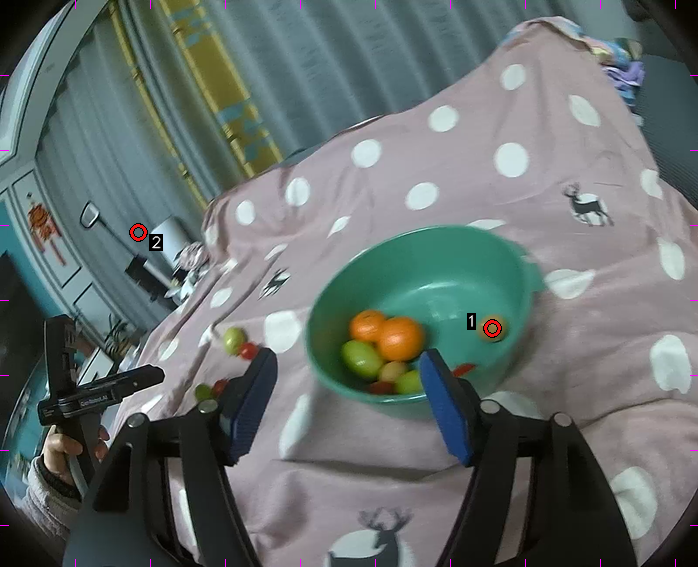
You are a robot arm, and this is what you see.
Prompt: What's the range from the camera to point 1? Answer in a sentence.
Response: The camera is 0.216 meters from point 1.

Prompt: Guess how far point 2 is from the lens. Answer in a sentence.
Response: Its depth is about 1.322 meters.

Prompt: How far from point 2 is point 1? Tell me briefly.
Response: Roughly 1.920 meters.

